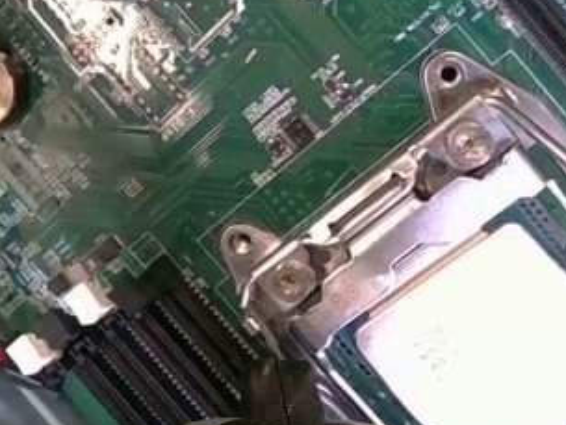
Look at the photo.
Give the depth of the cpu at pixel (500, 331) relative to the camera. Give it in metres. 0.15 m.
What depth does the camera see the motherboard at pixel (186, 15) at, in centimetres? 15 cm.
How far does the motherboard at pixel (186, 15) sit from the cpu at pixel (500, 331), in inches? 4 in.
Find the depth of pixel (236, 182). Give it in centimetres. 16 cm.
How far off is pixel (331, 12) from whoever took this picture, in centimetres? 15 cm.
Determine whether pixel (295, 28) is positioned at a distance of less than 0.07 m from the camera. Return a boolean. False
